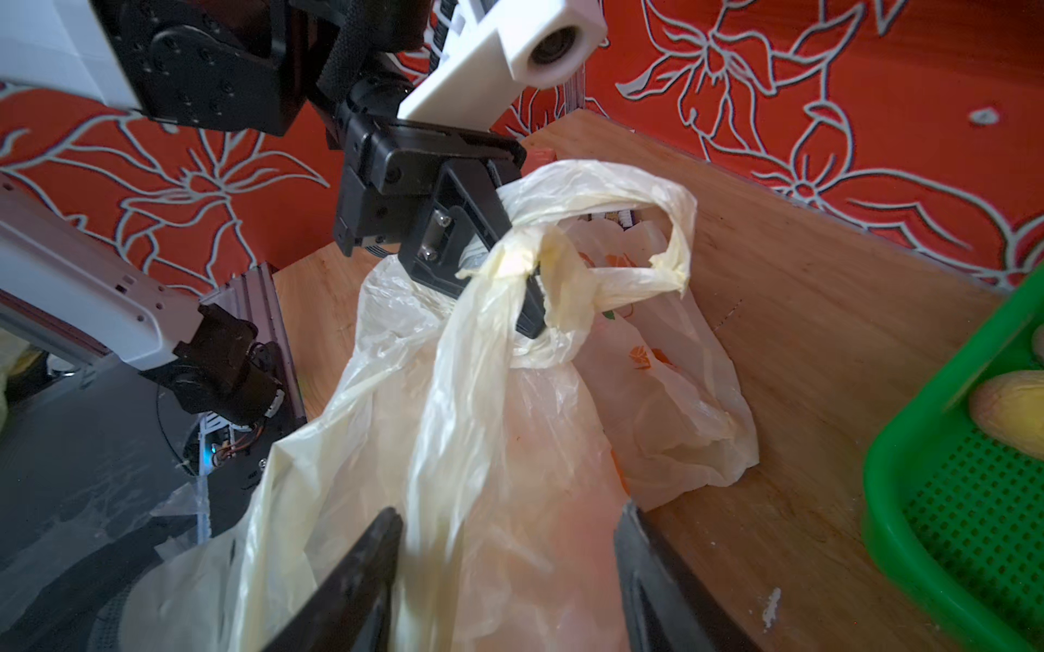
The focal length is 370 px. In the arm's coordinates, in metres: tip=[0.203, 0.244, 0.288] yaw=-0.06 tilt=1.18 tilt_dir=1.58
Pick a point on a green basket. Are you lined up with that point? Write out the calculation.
Green basket: at (933, 528)
Where the gripper would land, going straight down: (567, 615)
Offset right in the image ~ 0.290 m
Offset up in the image ~ 0.051 m
Image right, in the arm's axes = (cos(yaw), sin(yaw)) = (cos(-0.06), sin(-0.06)) = (0.998, -0.060)
Image up, in the arm's axes = (-sin(yaw), cos(yaw)) = (0.060, 0.998)
Move = offset right * image right + offset up * image up = 0.290 * (0.998, -0.060) + 0.051 * (0.060, 0.998) = (0.292, 0.033) m
Goal = tip + move = (0.203, 0.244) + (0.292, 0.033) = (0.495, 0.277) m
Length of the move = sqrt(0.292**2 + 0.033**2) = 0.294 m
Lined up (within 0.02 m)? 0.294 >= 0.02, so no
